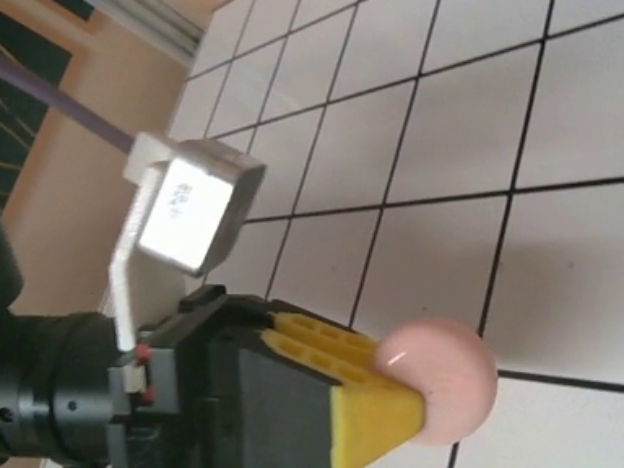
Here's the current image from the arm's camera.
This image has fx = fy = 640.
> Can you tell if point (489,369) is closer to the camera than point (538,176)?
yes
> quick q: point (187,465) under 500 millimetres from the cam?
yes
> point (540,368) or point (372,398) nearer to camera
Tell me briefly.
In the comparison between point (540,368) and point (372,398), the closer to the camera is point (372,398).
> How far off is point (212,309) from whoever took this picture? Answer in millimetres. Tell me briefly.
The distance from the camera to point (212,309) is 245 millimetres.
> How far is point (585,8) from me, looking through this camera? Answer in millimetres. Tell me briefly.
Relative to the camera, point (585,8) sits at a depth of 359 millimetres.
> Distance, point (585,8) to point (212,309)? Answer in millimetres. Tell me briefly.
From point (585,8) to point (212,309) it is 274 millimetres.
